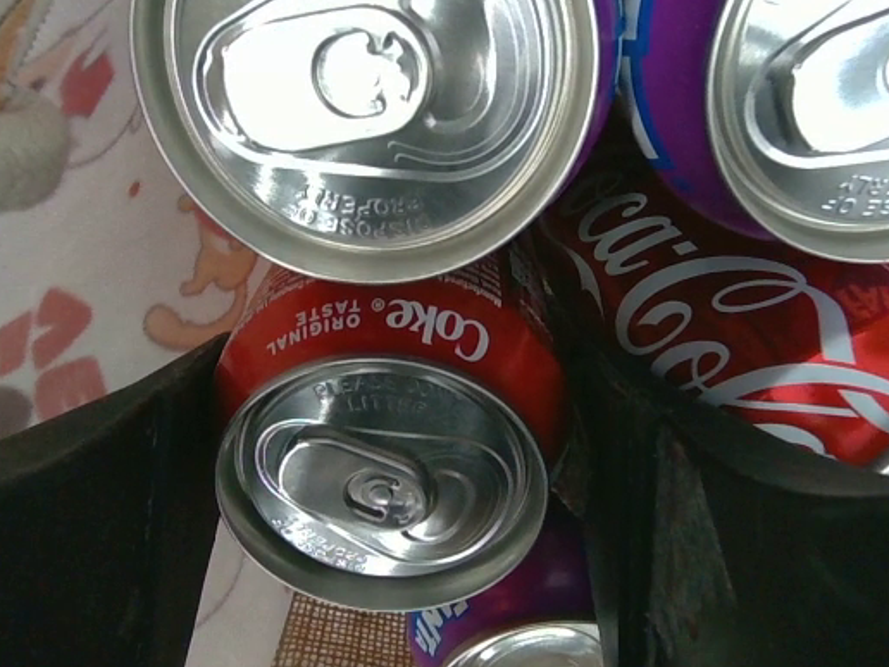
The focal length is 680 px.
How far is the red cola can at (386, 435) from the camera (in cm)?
11.1
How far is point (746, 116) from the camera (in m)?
0.080
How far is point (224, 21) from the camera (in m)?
0.078
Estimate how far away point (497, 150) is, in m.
0.083
